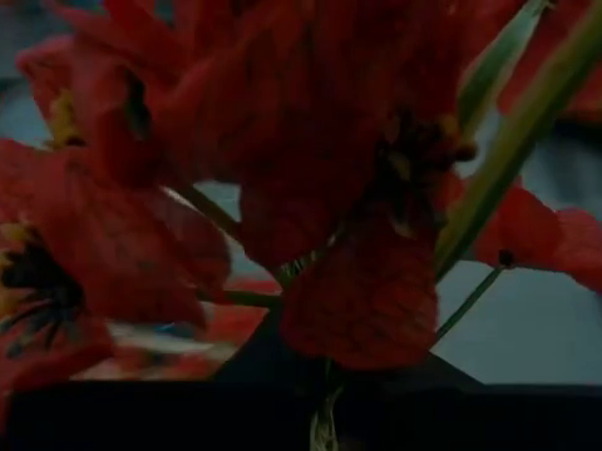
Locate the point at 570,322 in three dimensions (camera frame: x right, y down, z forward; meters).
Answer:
(0.947, 0.344, 1.487)

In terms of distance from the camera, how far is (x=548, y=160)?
220.4cm

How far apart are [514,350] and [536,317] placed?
0.179 meters

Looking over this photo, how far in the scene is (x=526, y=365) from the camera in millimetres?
1374

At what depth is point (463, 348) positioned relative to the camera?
55.98 inches

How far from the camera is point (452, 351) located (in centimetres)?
141.5

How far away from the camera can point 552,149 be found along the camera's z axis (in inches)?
89.74

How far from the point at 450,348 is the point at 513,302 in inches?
13.22

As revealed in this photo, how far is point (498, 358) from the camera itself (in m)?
1.391

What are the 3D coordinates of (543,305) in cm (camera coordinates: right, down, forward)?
(88.9, 29.3, 154.4)

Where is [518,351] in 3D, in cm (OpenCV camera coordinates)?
(73.0, 42.5, 140.9)

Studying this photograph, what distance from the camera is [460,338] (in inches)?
57.11

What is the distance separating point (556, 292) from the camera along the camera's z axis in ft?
5.200

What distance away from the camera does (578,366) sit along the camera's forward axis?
4.472ft
